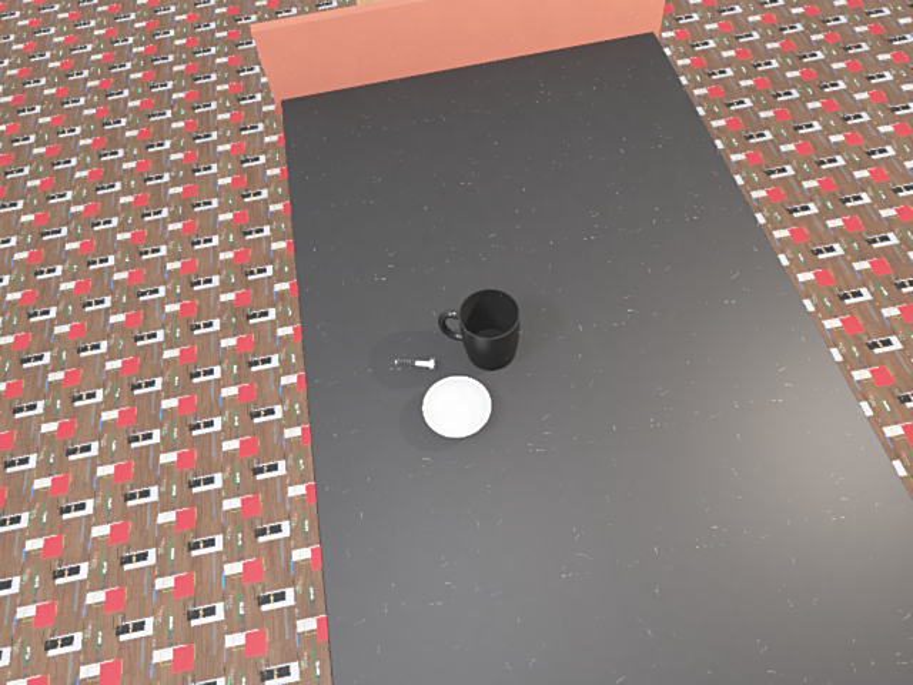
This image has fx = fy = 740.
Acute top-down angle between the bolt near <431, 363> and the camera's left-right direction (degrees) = 8°
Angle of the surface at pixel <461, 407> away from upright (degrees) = 90°
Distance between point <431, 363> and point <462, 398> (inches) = 2.4 in
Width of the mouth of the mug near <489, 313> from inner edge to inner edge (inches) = 2.8 in
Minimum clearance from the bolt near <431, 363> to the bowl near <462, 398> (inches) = 1.2 in
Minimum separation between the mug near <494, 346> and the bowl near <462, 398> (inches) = 1.0 in
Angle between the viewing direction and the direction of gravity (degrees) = 33°
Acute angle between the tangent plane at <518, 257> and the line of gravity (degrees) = 90°
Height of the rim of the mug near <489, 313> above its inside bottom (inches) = 3.2 in
